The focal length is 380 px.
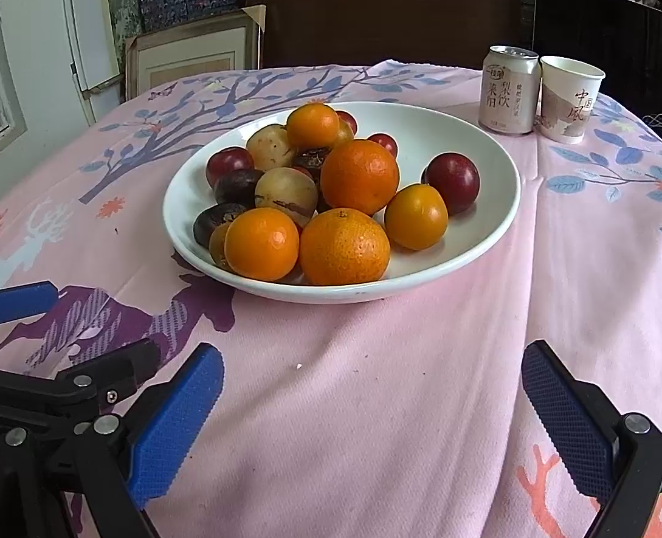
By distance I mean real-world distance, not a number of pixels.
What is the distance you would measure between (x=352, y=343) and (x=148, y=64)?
58.87 inches

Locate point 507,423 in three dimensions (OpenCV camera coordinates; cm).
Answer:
(7.6, 7.1, 14.4)

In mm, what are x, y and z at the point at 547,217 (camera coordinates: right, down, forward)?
(158, -36, 240)

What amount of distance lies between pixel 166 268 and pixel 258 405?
12.8cm

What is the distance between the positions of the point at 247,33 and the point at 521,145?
1083mm

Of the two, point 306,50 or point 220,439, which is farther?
point 306,50

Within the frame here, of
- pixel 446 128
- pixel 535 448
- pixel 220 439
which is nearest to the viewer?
pixel 535 448

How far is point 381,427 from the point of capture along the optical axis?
156 millimetres

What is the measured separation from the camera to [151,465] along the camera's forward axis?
0.07 meters

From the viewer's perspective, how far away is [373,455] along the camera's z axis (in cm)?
14.6

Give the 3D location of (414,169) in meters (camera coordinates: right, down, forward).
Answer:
(0.069, -0.082, 0.297)

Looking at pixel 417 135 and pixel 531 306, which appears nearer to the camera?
pixel 531 306

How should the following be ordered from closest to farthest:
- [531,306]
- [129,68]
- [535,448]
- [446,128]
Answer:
[535,448] → [531,306] → [446,128] → [129,68]

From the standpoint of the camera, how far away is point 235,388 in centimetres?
17.8

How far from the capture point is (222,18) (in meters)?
1.04

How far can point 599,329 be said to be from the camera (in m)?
0.16

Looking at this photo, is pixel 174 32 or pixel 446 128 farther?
pixel 174 32

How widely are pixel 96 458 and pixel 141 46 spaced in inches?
62.99

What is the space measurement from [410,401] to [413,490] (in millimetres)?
44

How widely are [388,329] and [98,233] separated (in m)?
0.27

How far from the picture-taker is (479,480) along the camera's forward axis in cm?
12.8

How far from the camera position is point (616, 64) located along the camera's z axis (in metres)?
0.70

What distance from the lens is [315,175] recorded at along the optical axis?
0.904 feet
